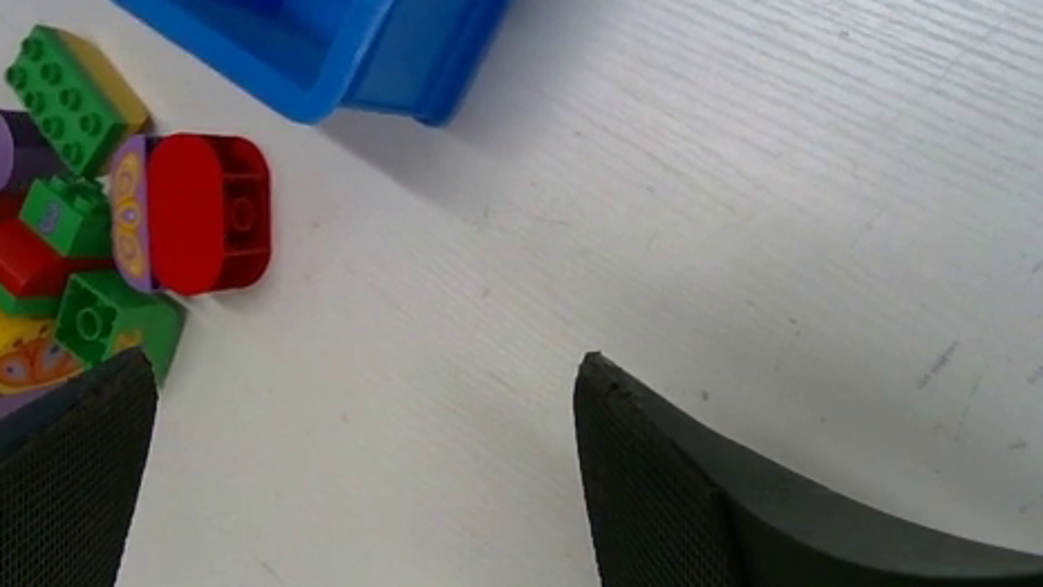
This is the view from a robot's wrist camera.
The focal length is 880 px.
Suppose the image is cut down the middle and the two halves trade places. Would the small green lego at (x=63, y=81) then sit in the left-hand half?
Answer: No.
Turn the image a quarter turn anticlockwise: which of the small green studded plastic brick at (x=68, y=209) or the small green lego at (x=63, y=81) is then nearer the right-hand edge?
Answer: The small green studded plastic brick.
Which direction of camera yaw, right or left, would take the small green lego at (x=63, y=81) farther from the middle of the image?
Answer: Right.
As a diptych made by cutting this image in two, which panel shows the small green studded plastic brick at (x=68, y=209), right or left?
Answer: Left.
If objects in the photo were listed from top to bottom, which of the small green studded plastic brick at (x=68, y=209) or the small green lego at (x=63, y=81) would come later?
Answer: The small green studded plastic brick.
